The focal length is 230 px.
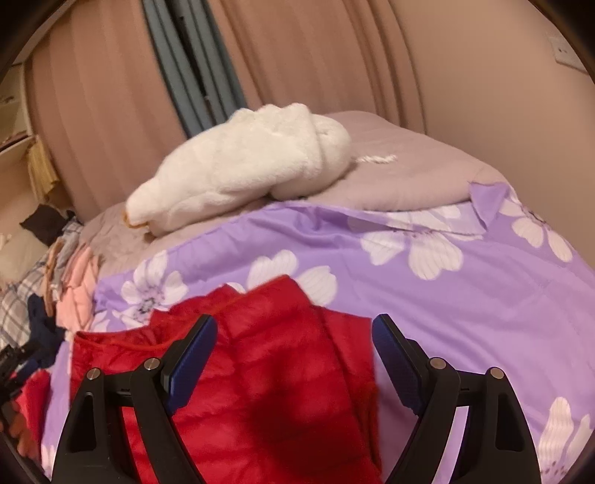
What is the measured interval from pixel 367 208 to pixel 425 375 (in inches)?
13.26

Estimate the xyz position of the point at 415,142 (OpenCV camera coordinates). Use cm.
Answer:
(32.7, -31.1, 51.2)

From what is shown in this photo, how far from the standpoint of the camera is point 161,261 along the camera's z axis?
443mm

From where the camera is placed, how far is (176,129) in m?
0.920

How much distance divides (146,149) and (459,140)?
1647 millimetres

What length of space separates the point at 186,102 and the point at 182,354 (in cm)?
119.8

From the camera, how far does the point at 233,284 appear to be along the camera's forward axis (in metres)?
0.397

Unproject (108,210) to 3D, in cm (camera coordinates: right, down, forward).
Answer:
(-110.7, -26.5, 99.1)

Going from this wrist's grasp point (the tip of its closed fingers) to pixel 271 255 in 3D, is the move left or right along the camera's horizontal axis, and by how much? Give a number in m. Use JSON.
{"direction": "left", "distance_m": 0.046}

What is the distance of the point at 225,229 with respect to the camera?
0.412 m

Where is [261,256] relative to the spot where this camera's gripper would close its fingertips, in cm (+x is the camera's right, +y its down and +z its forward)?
(-6.3, -3.5, 27.8)

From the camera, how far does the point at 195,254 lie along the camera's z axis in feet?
1.374

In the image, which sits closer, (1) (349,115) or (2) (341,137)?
(2) (341,137)

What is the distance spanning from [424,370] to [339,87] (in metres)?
1.213

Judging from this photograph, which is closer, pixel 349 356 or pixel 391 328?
pixel 391 328

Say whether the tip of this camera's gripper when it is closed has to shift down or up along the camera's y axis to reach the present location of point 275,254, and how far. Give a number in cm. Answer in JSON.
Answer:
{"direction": "up", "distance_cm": 3.9}

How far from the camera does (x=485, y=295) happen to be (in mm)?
219

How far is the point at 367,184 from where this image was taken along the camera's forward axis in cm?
40.2

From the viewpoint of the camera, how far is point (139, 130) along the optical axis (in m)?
0.878

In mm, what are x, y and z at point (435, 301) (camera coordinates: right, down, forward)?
(178, 59, 249)

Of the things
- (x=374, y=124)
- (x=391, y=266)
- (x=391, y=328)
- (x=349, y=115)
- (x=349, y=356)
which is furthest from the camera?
(x=349, y=115)

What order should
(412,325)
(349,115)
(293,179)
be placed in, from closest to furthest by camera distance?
(412,325), (293,179), (349,115)

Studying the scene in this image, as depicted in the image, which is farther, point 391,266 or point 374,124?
point 374,124

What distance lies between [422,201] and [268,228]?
0.281 metres

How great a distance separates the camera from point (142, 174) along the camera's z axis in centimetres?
102.7

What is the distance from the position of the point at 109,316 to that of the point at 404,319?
2.220 ft

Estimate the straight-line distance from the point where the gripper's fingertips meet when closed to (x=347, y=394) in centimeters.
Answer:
11.1
